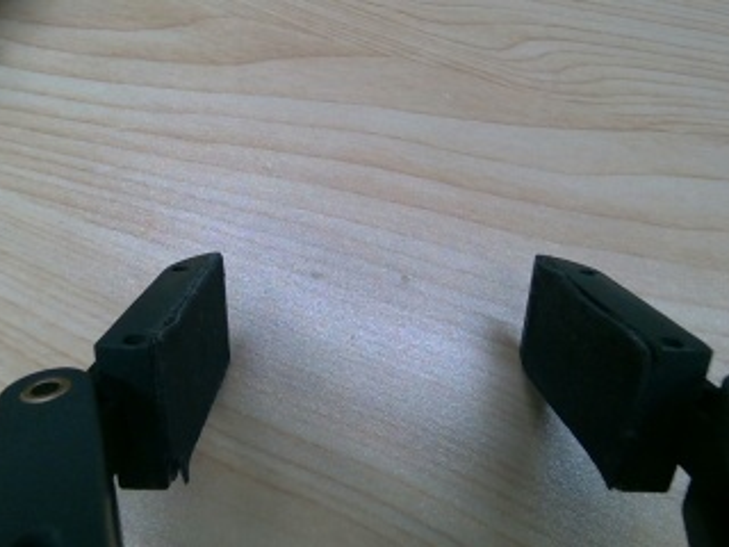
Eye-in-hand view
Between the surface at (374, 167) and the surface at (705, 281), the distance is 0.08 m.
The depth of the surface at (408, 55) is 0.15 m.
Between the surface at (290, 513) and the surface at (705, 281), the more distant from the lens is the surface at (705, 281).
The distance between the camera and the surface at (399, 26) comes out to 0.16 m.
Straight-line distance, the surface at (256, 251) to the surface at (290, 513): 0.06 m.
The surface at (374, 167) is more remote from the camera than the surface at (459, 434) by 0.03 m.
